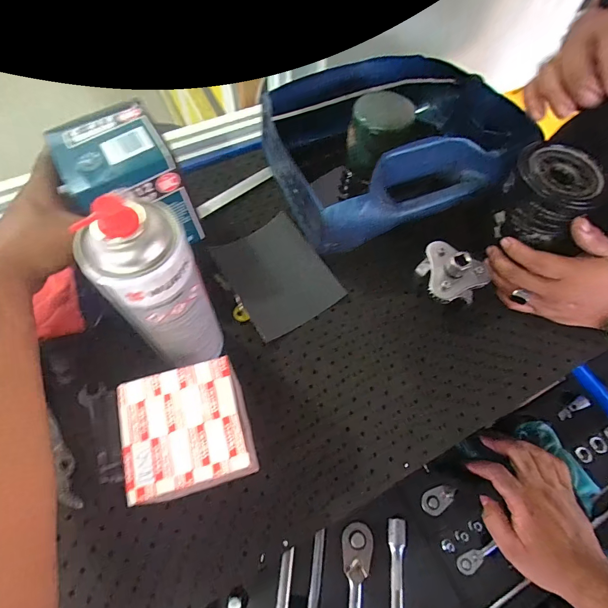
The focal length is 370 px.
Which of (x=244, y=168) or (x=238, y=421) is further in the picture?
(x=244, y=168)

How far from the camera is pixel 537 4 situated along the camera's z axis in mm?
699

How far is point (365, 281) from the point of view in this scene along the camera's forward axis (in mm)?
452

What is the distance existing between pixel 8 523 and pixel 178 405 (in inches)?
4.51

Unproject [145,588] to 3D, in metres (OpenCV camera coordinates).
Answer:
(-0.133, 0.240, 0.312)

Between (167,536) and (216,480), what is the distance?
4.73 inches

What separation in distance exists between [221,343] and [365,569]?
0.283 meters

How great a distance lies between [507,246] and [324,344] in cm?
22.5

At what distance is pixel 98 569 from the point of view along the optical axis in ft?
1.031

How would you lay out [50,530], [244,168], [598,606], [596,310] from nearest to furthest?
[50,530]
[598,606]
[596,310]
[244,168]

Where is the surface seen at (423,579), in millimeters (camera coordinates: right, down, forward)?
(126, 291, 391)

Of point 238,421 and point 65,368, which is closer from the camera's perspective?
point 238,421

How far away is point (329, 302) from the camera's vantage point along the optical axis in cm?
43.2

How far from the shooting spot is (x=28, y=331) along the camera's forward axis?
29.0 centimetres

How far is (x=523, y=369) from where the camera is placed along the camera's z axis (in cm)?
40.4

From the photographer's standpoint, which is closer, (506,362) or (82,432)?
(82,432)

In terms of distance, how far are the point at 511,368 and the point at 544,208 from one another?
0.556 ft

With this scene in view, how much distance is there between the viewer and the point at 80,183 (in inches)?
13.03

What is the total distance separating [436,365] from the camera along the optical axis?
407 millimetres

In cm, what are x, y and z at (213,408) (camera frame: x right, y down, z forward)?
(-7.0, 8.1, 28.6)

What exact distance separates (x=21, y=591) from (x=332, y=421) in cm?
25.6

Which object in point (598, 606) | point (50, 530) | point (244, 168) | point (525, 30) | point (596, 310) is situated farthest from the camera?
point (525, 30)

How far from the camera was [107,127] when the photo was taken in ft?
1.162
